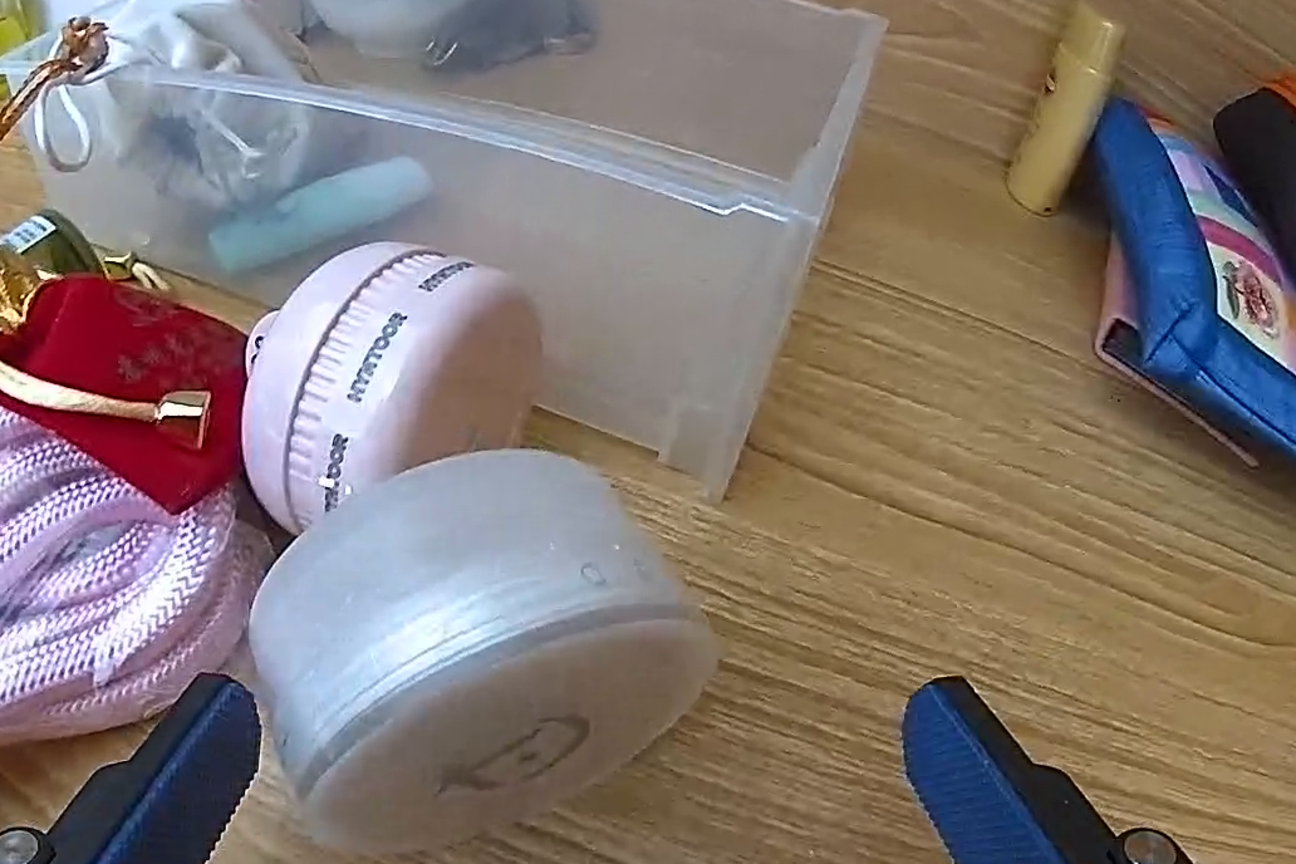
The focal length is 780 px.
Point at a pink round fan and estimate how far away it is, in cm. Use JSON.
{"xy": [389, 377], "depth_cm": 11.5}
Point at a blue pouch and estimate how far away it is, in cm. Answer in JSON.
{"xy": [1218, 289], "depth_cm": 17.0}
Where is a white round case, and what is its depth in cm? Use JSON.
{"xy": [477, 653], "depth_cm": 8.1}
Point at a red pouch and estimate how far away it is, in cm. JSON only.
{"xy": [126, 377], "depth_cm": 13.0}
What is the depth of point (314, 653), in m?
0.086
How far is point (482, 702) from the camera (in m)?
0.085
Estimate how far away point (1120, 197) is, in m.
0.227
